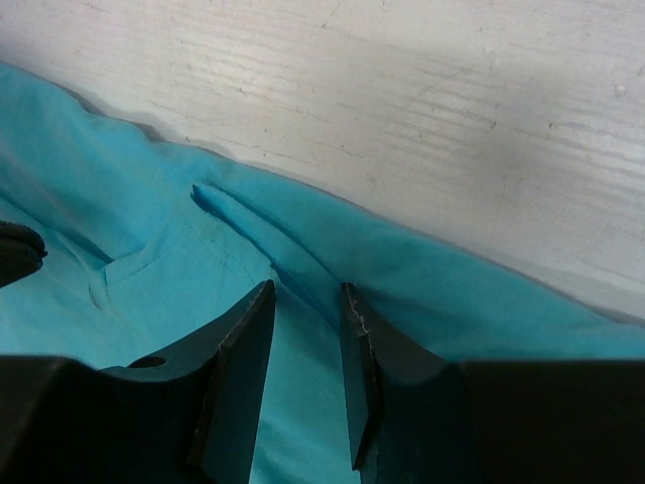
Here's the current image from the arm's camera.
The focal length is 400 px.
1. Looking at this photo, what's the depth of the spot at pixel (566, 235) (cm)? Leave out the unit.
12.3
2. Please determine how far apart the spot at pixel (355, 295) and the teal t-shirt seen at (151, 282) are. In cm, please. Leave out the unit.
10.0
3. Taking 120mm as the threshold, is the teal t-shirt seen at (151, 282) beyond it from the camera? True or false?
True.
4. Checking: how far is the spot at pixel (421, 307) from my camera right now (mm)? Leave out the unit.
138
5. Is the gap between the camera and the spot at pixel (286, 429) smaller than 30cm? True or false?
True.
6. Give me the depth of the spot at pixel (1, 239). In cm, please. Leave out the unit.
14.0
